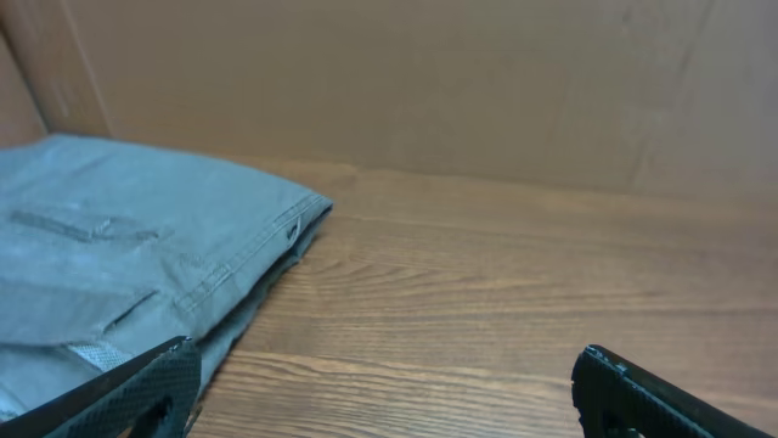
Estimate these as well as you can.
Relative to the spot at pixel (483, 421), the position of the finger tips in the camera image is higher.
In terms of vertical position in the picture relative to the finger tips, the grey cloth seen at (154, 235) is further up.
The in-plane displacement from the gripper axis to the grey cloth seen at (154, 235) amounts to 7.0 in left and 2.7 in down.
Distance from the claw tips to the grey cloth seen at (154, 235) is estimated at 10.6 in.
